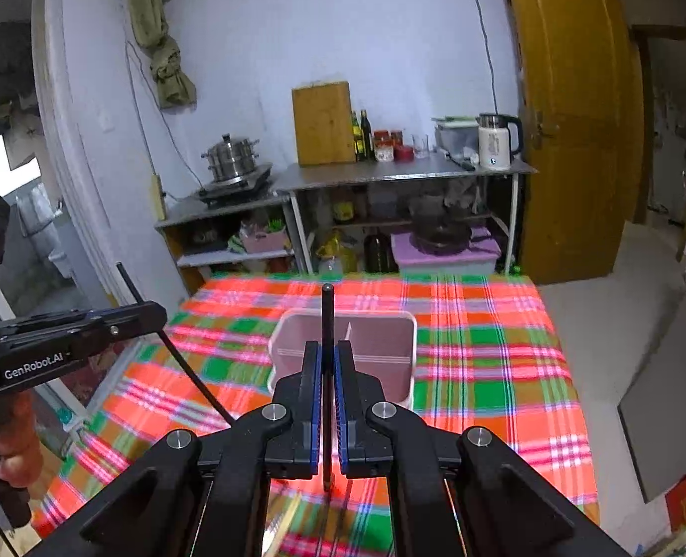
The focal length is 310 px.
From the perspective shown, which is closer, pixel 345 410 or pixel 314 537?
pixel 345 410

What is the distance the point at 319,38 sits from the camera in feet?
4.117

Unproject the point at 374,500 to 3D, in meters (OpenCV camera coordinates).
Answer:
(0.039, 0.245, 0.273)

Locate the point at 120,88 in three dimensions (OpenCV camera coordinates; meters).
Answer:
(-1.052, -0.920, 0.965)

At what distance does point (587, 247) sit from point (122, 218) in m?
2.496

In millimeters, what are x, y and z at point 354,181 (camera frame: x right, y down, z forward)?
(51, -403, 1241)

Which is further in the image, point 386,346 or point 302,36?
point 302,36

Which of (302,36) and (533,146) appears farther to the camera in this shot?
(302,36)

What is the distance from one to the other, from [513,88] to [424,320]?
160.9cm

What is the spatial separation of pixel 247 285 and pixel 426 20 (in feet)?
5.234

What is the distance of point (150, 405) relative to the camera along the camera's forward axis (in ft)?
1.323

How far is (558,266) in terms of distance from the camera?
147.1cm

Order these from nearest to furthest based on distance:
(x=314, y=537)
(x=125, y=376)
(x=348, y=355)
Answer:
(x=348, y=355) < (x=314, y=537) < (x=125, y=376)

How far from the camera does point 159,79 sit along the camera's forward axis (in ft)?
4.043

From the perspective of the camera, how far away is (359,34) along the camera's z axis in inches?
48.43

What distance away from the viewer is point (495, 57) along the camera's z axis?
3.929ft

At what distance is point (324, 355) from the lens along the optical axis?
0.374 feet

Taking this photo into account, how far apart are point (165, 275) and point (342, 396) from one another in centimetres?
167.5

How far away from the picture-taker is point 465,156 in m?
1.311

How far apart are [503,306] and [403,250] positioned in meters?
1.008

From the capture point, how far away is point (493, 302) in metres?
0.518

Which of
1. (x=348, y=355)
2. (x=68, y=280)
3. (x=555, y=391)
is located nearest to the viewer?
(x=348, y=355)

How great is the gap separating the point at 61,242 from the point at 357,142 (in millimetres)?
2053
